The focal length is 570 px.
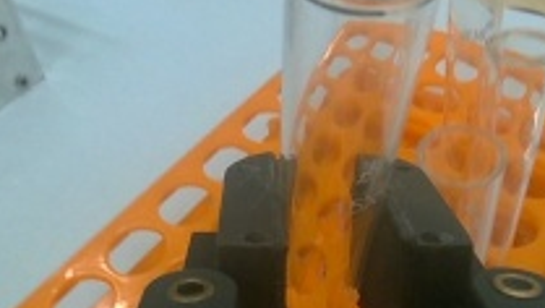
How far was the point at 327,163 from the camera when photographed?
77mm

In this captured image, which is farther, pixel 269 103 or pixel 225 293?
pixel 269 103

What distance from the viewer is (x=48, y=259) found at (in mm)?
236

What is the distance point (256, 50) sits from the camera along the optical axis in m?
0.338

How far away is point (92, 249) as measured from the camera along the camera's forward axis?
0.570 feet

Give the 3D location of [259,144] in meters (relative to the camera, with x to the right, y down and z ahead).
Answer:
(-0.005, -0.003, 0.202)

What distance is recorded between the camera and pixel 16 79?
0.317 meters

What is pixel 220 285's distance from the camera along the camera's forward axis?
0.073 m

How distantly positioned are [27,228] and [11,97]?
10.1 centimetres

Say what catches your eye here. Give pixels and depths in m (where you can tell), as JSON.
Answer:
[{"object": "orange rack", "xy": [118, 275], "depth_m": 0.166}, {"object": "glass tube", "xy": [353, 92]}]

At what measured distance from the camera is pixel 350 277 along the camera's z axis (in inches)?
3.59

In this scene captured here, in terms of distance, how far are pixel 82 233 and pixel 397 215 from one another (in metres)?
0.194

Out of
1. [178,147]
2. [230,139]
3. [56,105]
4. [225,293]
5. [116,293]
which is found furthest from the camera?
[56,105]

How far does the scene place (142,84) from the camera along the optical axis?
322 millimetres

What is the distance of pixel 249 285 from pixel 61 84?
282 millimetres

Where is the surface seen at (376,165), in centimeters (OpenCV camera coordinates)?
(1.4, 0.2, 7.7)

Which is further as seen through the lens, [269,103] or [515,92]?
[269,103]

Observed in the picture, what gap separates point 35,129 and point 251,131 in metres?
0.145
